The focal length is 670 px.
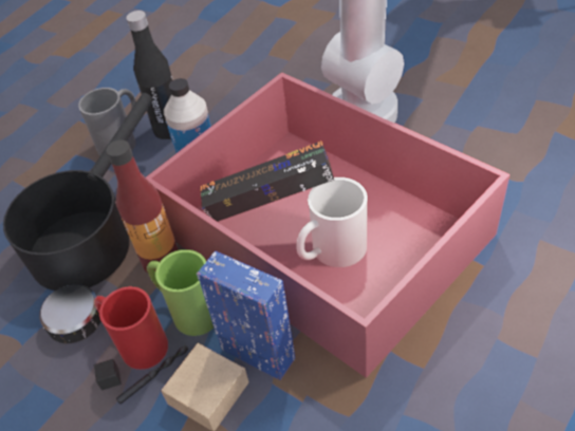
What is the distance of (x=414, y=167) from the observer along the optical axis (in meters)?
1.000

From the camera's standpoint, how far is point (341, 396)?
2.727 feet

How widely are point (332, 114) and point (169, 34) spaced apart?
1.777 feet

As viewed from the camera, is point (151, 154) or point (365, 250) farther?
point (151, 154)

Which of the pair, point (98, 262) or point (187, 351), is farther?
point (98, 262)

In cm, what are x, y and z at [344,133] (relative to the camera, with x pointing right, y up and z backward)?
(8.9, 12.9, -106.6)

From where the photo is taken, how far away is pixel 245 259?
0.877 metres

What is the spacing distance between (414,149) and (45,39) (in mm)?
923

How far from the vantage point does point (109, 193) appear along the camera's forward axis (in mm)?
1017

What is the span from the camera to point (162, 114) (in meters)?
1.154

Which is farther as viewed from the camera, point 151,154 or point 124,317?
point 151,154

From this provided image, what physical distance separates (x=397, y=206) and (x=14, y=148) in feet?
2.354

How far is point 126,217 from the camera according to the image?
0.895 metres

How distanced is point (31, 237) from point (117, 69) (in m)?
0.469

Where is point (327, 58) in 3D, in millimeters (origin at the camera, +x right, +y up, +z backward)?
(63, 253, -1093)

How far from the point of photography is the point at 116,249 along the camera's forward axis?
0.987m

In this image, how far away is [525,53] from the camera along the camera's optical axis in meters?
1.254
